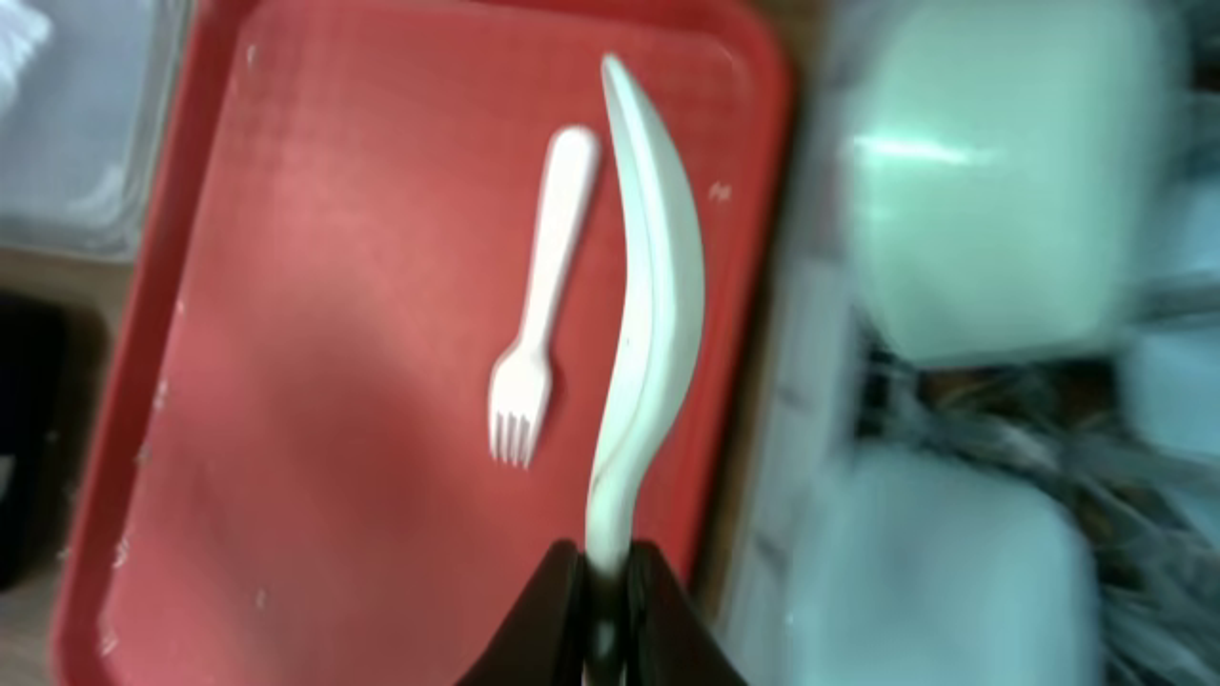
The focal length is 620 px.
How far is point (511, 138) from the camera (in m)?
0.30
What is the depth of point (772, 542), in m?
0.23
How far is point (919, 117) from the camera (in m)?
0.16
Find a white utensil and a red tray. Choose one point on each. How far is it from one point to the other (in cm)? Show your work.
White utensil: at (519, 397), depth ≈ 28.4 cm
Red tray: at (311, 540), depth ≈ 30.4 cm
Difference in the image plane ≈ 12.8 cm
Depth difference = 30.4 - 28.4 = 2.0 cm
Distance = sqrt(difference in the image plane^2 + depth difference^2) = sqrt(12.8^2 + 2.0^2) = 13.0 cm
